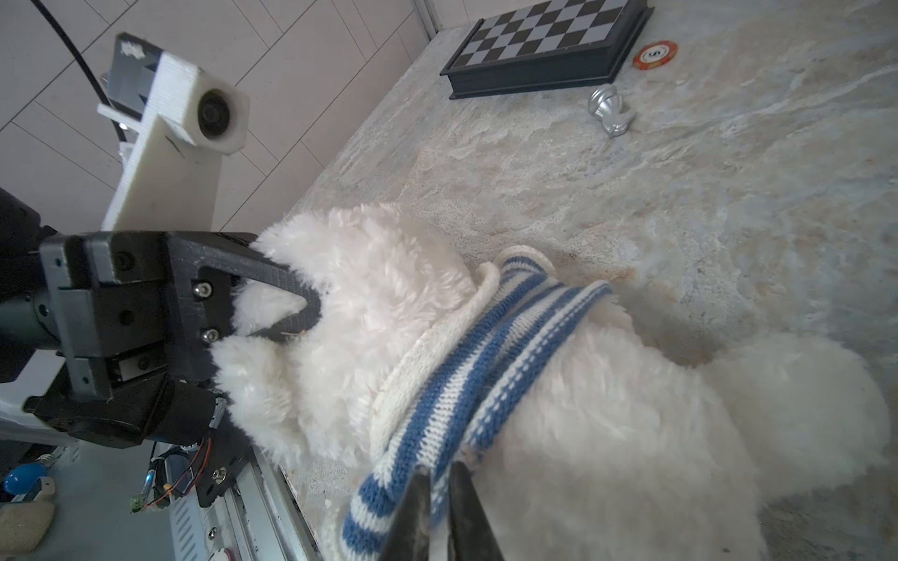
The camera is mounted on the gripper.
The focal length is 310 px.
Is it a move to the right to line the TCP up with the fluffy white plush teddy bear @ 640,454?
Yes.
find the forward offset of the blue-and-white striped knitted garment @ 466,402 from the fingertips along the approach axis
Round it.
Around 2 centimetres forward.
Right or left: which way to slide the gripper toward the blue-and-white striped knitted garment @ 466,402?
Looks like right.
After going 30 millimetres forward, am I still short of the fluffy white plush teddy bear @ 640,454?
No.
